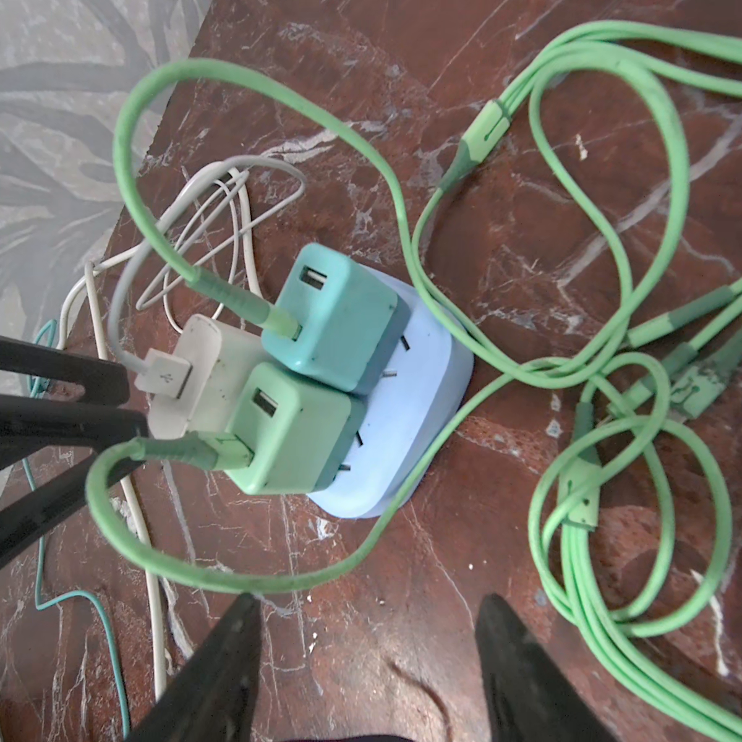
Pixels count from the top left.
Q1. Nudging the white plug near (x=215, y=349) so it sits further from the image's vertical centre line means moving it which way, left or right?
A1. left

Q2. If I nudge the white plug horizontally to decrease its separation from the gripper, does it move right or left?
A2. right

